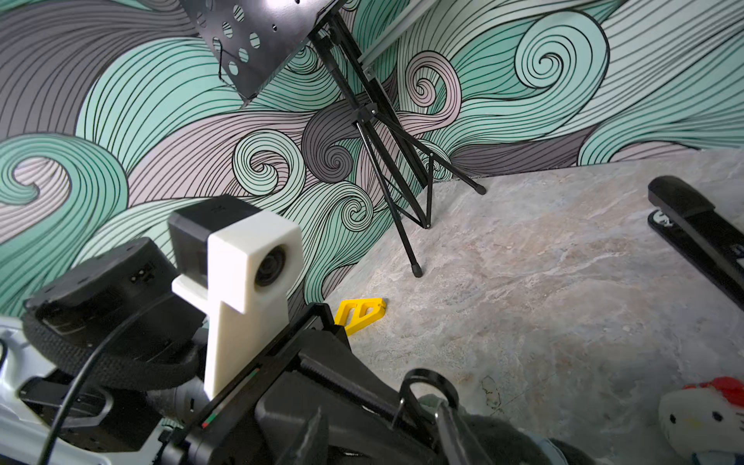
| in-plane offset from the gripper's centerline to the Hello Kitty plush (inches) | right by 8.8, then down by 4.5 |
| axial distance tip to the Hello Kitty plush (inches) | 2.0 |
